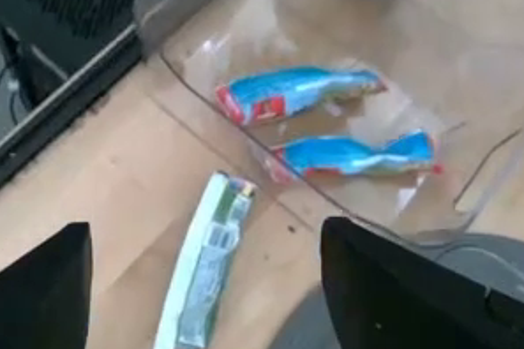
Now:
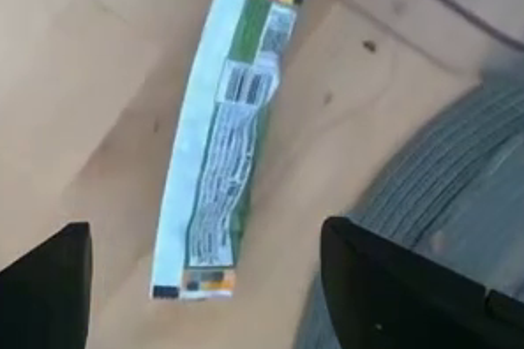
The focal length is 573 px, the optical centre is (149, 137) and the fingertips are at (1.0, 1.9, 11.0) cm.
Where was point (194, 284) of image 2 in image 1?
out of view
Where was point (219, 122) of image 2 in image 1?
[203, 256]
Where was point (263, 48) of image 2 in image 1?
[231, 217]
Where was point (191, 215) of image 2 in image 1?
[182, 311]
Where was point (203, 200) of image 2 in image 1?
[190, 302]
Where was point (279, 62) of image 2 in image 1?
[240, 227]
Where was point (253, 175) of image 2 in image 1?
[221, 294]
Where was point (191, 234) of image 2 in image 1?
[181, 322]
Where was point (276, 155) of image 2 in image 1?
[235, 286]
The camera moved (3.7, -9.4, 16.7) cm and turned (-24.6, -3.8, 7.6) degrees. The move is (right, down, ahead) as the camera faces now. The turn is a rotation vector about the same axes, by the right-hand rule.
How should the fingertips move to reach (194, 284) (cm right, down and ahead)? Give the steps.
In image 1: out of view, so can't triangulate
Depth ≈ 24.2 cm
Right of the camera = (x − centre x) × depth / focal length = (194 − 149) × 24.2 / 573 = 1.9 cm
Down from the camera = (y − centre y) × depth / focal length = (284 − 137) × 24.2 / 573 = 6.2 cm
Offset = (right, down, depth) − fingertips = (1.9, 6.2, 24.2) − (1.0, 1.9, 11.0) = (0.9, 4.3, 13.2) cm
Between the fingers? no
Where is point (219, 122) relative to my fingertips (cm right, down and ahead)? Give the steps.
In image 1: (203, 256)
Lens distortion: small
With the camera's turn undone = (203, 256) rotated by (24.6, 3.8, -7.6) degrees = (241, -4)
Disparity in y = -4 − 122 = -126 px
Pixels from centre = -4 − 137 = -141 px
Depth = (focal length × move down − pixels from centre × move ahead) / disparity = (573 × (-9.4) − (-141) × 16.7) / (-126) = (-5386.2 − (-2354.7)) / (-126) = -3031.5 / (-126) = 24.1 cm
Right of the camera = (x − centre x) × depth / focal length = (219 − 149) × 24.1 / 573 = 2.9 cm
Down from the camera = (y − centre y) × depth / focal length = (122 − 137) × 24.1 / 573 = -0.6 cm
Offset = (right, down, depth) − fingertips = (2.9, -0.6, 24.1) − (1.0, 1.9, 11.0) = (1.9, -2.5, 13.1) cm
Between the fingers? no
